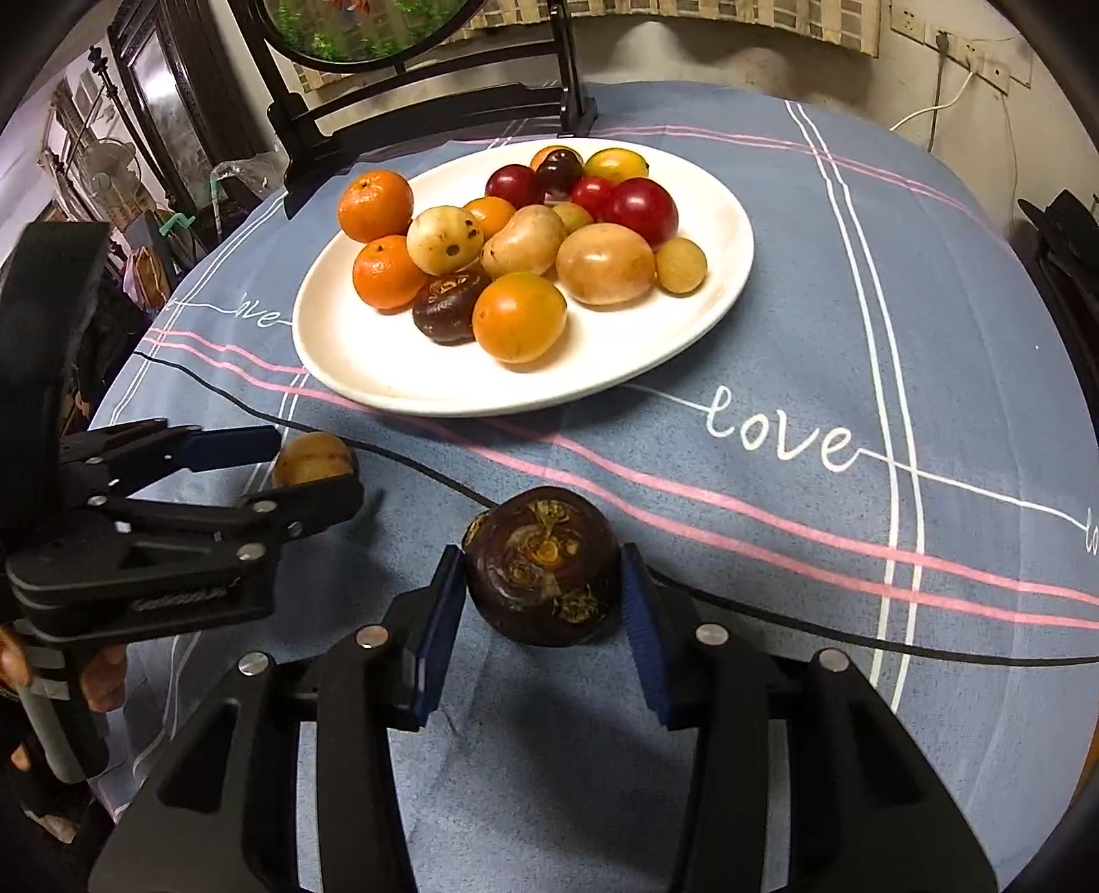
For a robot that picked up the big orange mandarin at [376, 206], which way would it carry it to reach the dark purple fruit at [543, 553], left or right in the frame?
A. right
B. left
A
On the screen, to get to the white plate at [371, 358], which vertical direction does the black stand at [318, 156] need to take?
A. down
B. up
A
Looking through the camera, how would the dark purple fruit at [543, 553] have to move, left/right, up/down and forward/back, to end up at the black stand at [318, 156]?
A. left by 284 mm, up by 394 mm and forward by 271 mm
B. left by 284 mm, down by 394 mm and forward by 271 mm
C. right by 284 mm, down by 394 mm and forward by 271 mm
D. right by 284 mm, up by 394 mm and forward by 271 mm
A
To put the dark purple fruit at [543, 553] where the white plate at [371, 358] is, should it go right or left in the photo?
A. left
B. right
A
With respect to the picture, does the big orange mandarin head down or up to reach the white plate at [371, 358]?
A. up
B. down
B
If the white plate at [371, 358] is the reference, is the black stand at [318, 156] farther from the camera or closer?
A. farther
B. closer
A
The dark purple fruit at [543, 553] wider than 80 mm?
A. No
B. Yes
A
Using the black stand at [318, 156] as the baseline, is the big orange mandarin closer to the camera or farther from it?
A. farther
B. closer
B
